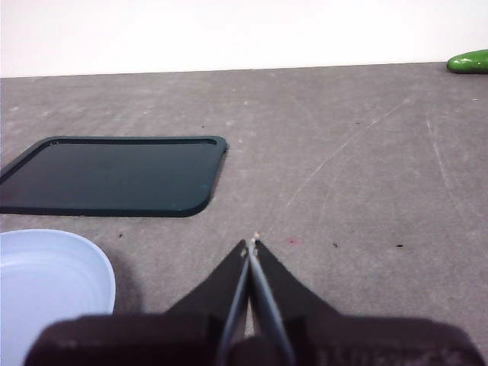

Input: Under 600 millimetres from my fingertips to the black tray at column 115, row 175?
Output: yep
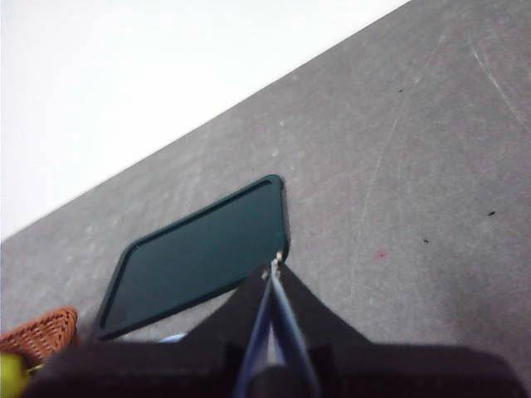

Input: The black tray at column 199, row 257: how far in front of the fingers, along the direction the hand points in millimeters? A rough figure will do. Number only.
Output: 294
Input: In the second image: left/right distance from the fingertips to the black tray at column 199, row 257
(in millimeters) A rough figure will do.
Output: 89 left
